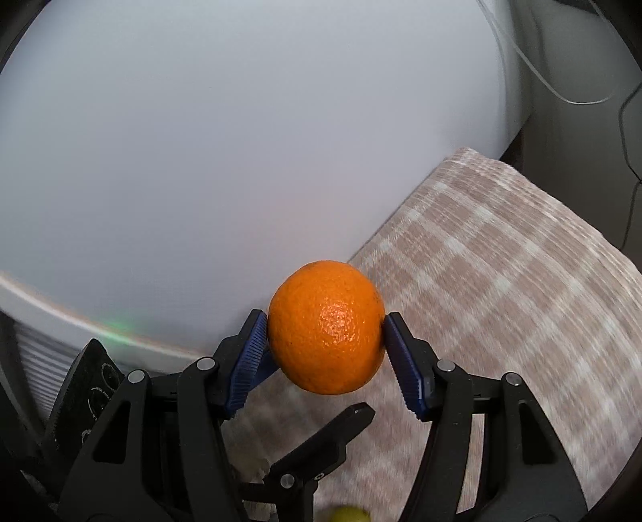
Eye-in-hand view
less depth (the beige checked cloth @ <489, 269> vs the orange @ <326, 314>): the orange
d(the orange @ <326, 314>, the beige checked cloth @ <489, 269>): 116 mm
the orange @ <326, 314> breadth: 56 mm
